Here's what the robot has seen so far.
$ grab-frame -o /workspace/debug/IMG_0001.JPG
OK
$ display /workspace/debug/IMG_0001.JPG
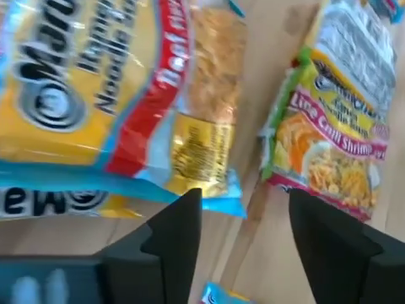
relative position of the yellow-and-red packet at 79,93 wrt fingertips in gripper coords Estimate: 6.8 centimetres left, 4.1 centimetres up and 1.3 centimetres forward.
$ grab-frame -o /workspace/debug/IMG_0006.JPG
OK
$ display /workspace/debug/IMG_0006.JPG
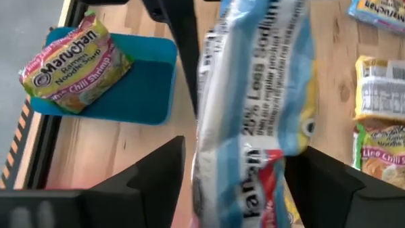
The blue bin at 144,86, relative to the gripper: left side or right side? Easy: left.
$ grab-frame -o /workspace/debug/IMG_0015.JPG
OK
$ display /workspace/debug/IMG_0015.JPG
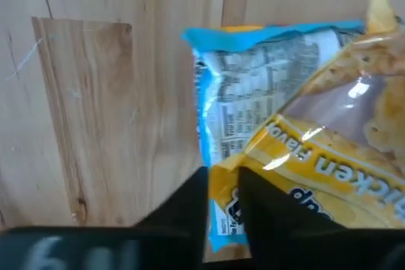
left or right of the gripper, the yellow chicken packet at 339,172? Pretty sure it's right.
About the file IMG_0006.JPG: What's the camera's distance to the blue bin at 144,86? Roughly 36.4 centimetres from the viewpoint.
